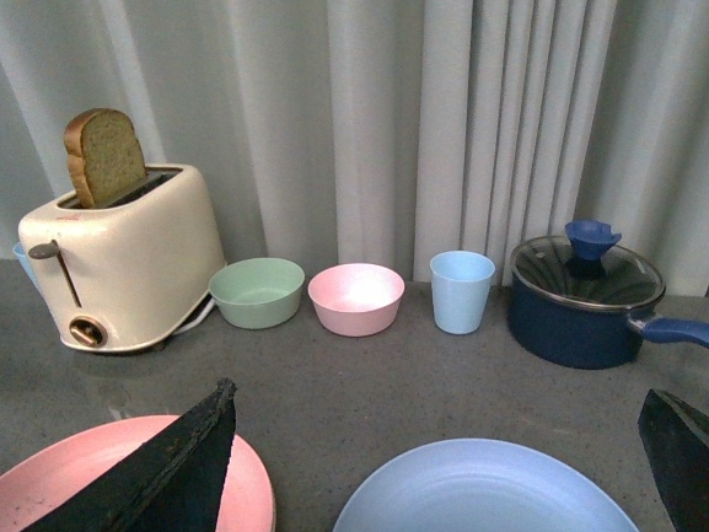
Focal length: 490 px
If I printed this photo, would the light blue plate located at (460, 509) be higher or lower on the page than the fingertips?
lower
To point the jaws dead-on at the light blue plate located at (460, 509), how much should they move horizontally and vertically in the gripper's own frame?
right by 0.044m, then down by 0.267m
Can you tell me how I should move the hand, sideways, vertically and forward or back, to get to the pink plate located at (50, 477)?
left by 0.277m, then down by 0.245m, then forward by 0.180m
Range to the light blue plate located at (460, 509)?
about 0.381m
